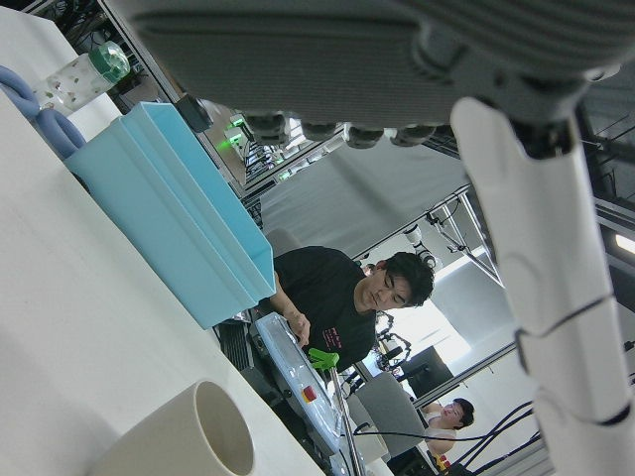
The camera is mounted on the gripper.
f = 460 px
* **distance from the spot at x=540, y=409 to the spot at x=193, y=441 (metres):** 0.258
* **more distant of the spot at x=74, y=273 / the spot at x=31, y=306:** spot at x=74, y=273
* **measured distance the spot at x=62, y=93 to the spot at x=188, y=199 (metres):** 0.248
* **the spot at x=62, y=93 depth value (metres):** 0.655
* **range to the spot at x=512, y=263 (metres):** 0.084
